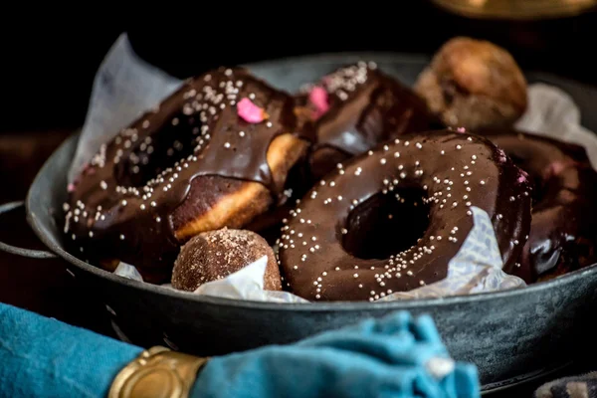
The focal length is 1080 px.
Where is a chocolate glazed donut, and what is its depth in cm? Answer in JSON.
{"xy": [410, 185], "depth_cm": 38.7}
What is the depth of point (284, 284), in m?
0.379
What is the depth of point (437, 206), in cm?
37.1
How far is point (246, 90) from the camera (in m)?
0.430
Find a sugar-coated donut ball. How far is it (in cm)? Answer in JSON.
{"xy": [222, 259], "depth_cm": 36.8}
